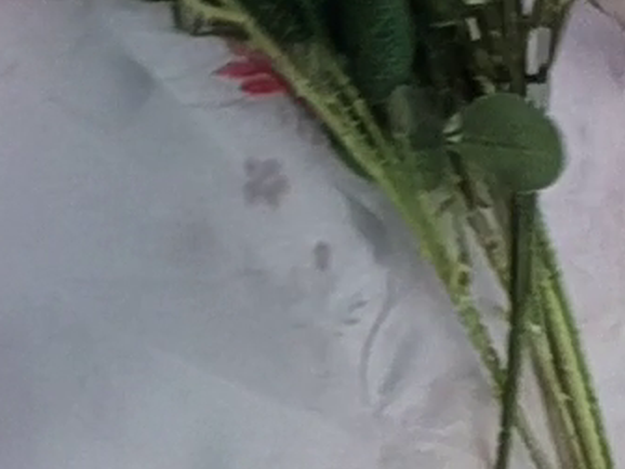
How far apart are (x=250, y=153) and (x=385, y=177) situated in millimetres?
42

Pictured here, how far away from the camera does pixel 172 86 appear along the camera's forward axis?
17.9 centimetres

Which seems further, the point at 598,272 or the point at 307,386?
the point at 598,272

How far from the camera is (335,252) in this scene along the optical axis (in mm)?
200

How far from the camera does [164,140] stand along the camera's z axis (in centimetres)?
17.4

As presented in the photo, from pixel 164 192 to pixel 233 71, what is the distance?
48 mm

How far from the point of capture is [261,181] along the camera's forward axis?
19.0cm

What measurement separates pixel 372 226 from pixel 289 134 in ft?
0.136

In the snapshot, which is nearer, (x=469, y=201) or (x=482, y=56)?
(x=482, y=56)

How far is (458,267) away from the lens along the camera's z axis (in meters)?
0.203

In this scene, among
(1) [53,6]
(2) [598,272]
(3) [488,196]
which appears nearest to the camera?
(1) [53,6]

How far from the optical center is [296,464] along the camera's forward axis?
0.573 feet

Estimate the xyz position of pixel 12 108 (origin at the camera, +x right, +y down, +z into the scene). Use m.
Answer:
(-0.078, -0.032, 0.150)

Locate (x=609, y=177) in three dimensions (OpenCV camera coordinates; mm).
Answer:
(162, -29, 320)

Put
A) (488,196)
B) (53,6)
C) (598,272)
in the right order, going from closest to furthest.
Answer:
1. (53,6)
2. (488,196)
3. (598,272)

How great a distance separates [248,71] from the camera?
0.645 feet

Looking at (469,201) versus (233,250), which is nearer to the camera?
(233,250)

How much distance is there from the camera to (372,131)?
19.3 centimetres

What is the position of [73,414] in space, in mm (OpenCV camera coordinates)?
(-57, 44, 142)

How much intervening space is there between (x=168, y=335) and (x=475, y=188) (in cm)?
11.3

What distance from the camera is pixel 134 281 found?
159 mm

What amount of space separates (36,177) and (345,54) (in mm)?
95

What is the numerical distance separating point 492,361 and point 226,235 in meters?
0.106
